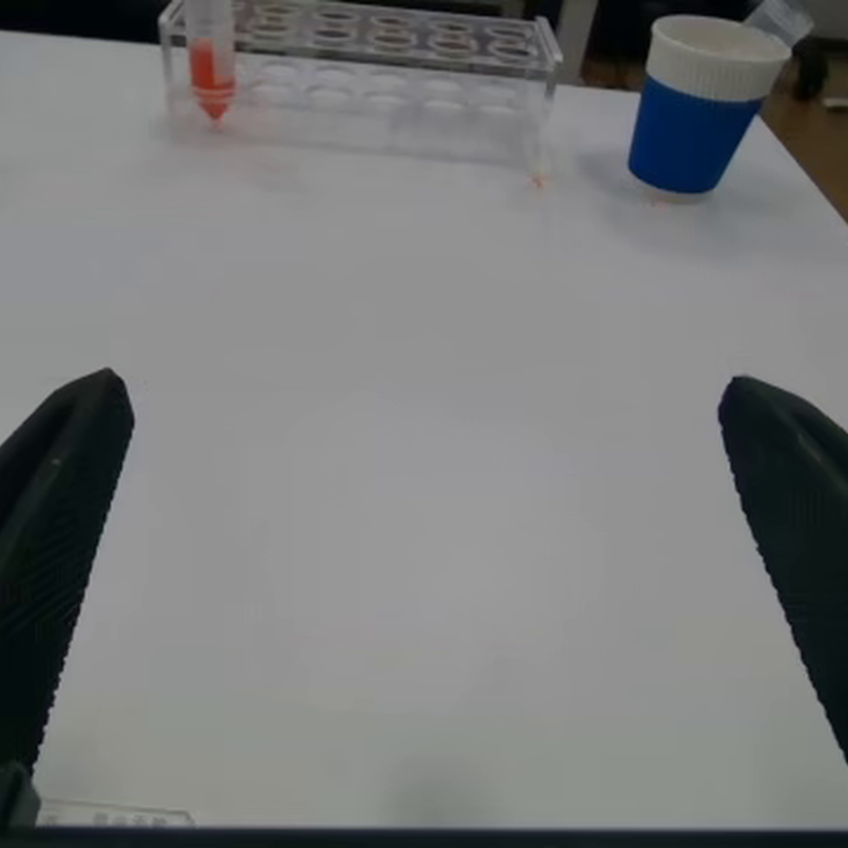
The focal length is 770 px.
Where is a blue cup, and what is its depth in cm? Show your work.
Position in the image: (717, 60)
Opposite edges: (640, 95), (754, 117)
Apparent size = sqrt((754 - 640)^2 + (117 - 95)^2) = 116 px
True size: about 6.6 cm
Distance from the camera = focal length * true size / apparent size = 770 * 6.6 / 116 = 43.8 cm
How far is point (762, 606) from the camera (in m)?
0.27
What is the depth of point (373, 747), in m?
0.22
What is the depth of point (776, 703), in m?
0.24
